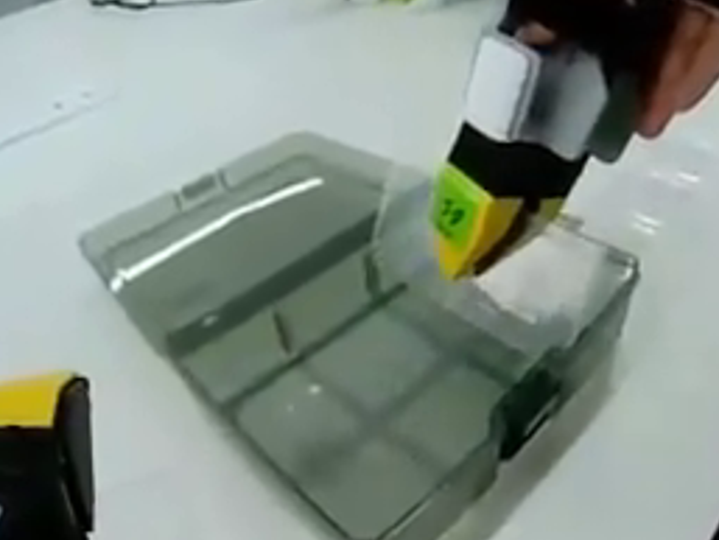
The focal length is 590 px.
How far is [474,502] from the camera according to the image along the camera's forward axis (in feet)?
0.680

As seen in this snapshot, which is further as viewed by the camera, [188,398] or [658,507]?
[188,398]

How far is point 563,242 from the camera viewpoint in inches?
9.87

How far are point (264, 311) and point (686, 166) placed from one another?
0.296 metres

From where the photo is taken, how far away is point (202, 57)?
0.590m

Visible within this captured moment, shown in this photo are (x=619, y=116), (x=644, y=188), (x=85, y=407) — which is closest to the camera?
(x=85, y=407)

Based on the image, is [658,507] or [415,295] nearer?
[658,507]

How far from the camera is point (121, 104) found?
20.18 inches

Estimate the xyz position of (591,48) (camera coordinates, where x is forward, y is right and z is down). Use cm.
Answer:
(16.4, 7.2, -6.7)

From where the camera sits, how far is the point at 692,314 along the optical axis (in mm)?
261

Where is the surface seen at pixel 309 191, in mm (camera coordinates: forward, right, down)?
(331, -28, -44)

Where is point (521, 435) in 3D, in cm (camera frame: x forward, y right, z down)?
(20.3, 5.6, 6.2)

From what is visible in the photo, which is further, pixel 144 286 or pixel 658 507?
pixel 144 286

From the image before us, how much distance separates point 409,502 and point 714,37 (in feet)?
0.658

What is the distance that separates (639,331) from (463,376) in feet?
0.289

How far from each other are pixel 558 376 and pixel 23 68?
70.7 centimetres

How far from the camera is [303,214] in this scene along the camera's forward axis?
0.315 metres

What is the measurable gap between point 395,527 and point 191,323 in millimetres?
119

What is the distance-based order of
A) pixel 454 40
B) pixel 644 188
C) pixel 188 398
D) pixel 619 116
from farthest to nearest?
pixel 454 40
pixel 644 188
pixel 188 398
pixel 619 116

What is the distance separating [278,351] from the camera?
0.265m

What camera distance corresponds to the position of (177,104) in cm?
49.8

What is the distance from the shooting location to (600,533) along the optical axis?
190 mm

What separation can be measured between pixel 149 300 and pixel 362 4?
0.571 m
